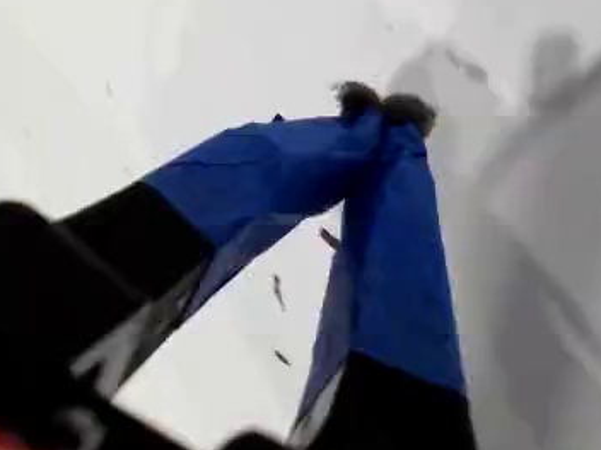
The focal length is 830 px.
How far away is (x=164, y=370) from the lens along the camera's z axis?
0.267m

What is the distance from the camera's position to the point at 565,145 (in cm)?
17.4

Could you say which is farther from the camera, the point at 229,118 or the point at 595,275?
the point at 229,118

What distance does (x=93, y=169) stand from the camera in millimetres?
283

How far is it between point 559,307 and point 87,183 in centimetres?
16.9

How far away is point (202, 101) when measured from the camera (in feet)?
0.804

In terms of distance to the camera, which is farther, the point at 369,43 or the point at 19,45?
the point at 19,45

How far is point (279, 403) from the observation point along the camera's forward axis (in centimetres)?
23.6

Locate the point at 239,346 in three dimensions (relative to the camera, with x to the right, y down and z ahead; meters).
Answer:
(-0.017, 0.035, 0.244)

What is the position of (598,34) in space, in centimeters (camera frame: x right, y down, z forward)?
(6.1, -3.9, 16.6)

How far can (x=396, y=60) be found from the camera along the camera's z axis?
19.9cm

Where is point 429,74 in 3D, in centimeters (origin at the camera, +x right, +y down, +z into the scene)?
(3.0, -3.6, 19.4)

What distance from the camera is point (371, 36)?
0.203 m

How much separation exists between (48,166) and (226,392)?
10.9 centimetres

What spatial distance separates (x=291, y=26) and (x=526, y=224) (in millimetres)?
83

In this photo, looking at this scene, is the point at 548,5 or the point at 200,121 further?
the point at 200,121

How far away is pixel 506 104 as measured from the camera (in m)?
0.182

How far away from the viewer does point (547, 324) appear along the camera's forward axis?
183mm

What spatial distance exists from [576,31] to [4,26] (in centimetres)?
22.3

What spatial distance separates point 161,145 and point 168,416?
0.277 ft
